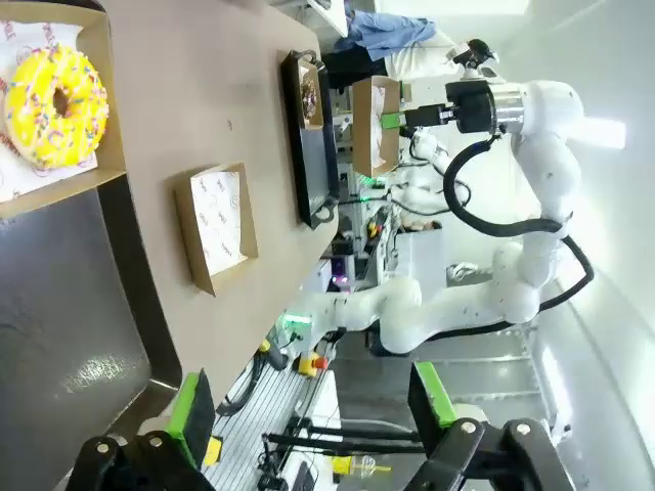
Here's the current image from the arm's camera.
proximity winner the point at (165,378) vs the point at (537,29)	the point at (165,378)
lens-to-point at (291,123) distance	0.739 m
less depth (the point at (294,137) vs the point at (50,240))	the point at (50,240)
extra depth of the point at (239,255) over the point at (52,147)	0.334 m
